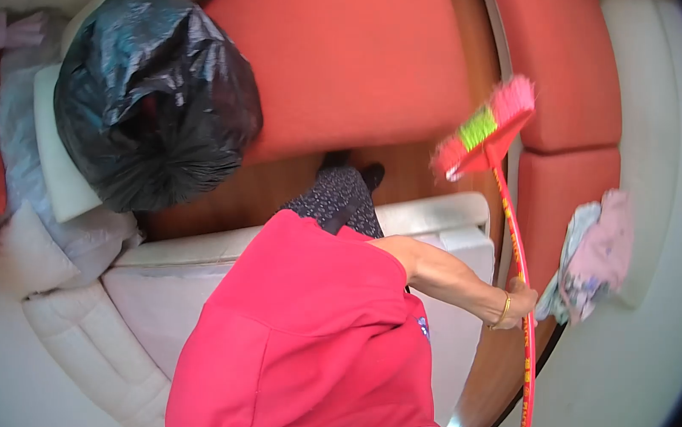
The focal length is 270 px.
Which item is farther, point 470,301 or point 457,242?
point 457,242

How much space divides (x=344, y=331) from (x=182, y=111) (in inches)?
22.55

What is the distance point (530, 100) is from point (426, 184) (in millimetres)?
741

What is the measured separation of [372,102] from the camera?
2.236ft

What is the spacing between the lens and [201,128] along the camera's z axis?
0.513 m

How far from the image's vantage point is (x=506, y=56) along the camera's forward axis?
0.745 metres

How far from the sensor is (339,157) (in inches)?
46.90

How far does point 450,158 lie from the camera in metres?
0.673

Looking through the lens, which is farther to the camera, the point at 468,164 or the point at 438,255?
the point at 468,164

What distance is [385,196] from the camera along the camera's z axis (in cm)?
127.5

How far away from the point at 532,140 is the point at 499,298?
2.381 ft

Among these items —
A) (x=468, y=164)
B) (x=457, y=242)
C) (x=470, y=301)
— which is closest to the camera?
(x=470, y=301)

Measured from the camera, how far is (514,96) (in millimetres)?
481

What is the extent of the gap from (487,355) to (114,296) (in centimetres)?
234.3

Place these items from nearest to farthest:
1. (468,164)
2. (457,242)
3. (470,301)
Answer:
1. (470,301)
2. (468,164)
3. (457,242)

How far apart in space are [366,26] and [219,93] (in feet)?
1.391

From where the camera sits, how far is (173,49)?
41.2 centimetres

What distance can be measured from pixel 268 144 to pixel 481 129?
2.026 feet

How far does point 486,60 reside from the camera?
2.856 feet

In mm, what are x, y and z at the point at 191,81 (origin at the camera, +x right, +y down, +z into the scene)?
(-331, -292, 467)

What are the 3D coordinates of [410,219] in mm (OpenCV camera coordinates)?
(252, 22, 929)

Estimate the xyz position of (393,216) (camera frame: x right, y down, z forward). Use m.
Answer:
(0.196, 0.013, 0.976)
